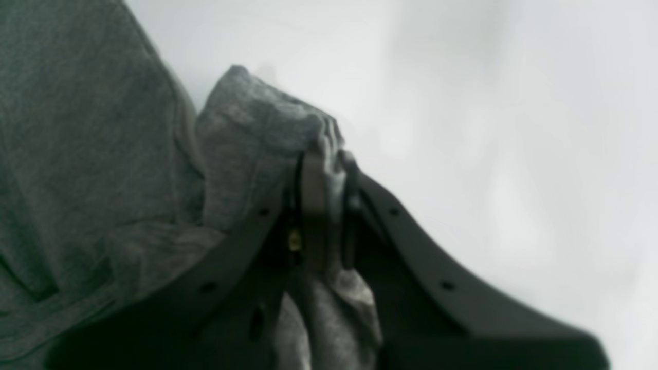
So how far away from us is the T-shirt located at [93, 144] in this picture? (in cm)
13.1 cm.
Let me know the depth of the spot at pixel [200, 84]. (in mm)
149 mm or so.
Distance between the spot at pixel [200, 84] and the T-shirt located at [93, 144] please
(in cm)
approx 5.7 cm
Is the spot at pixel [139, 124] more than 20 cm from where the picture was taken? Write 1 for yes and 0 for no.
0
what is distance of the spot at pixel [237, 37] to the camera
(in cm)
14.9 cm from the camera.
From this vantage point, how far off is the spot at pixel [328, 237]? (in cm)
About 9.6 cm from the camera.
